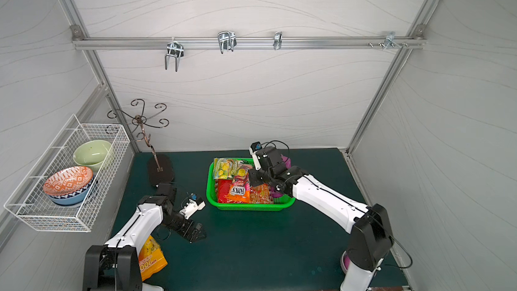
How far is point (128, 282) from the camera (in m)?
0.43
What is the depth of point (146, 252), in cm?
82.4
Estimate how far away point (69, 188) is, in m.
0.64
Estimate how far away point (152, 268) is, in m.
0.80
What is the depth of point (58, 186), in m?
0.63
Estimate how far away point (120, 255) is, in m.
0.43
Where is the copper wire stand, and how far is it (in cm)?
(138, 120), 90.4 cm
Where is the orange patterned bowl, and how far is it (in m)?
(66, 181), 0.648 m
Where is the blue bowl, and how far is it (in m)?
(76, 197), 0.582 m
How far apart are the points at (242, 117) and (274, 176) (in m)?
0.56
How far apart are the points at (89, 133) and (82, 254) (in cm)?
43.9
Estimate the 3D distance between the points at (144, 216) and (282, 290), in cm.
55.1
